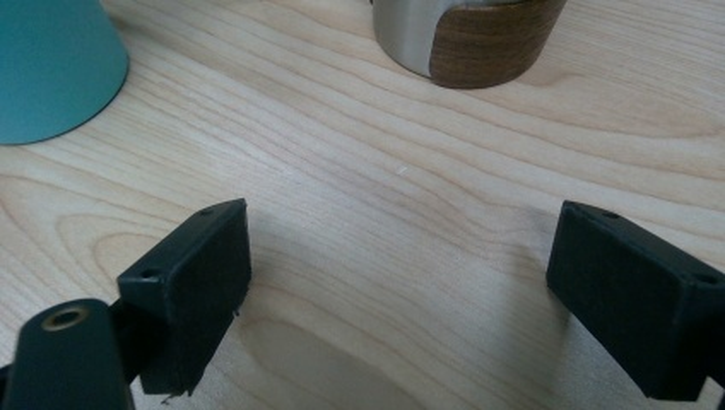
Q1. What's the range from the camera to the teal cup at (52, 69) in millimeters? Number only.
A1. 109

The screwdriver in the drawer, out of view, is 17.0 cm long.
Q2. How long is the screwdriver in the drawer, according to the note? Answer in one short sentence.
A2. The screwdriver is 17.0 cm long.

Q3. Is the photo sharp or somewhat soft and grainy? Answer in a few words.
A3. Somewhat soft and grainy

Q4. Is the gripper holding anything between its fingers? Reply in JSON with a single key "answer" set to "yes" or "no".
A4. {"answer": "no"}

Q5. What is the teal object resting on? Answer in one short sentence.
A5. The teal object is resting on a light wood-grain surface.

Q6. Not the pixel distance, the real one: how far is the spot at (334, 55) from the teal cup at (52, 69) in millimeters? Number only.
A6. 88

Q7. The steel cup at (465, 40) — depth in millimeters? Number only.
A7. 113

